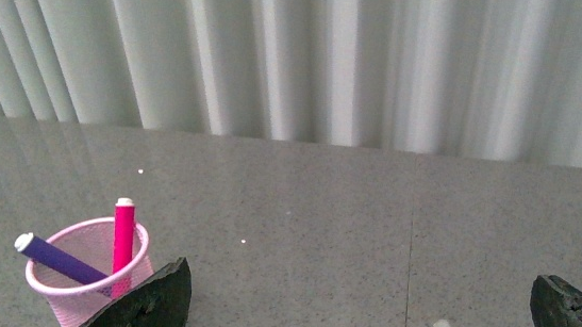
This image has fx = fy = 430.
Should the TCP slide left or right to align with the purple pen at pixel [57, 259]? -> left
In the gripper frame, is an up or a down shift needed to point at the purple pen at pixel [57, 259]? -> down
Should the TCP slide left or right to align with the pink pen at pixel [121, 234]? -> left
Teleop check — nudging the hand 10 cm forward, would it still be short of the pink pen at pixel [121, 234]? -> yes
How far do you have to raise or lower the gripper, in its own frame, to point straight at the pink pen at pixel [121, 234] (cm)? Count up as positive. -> -12.8
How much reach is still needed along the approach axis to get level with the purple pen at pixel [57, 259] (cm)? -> 16.5
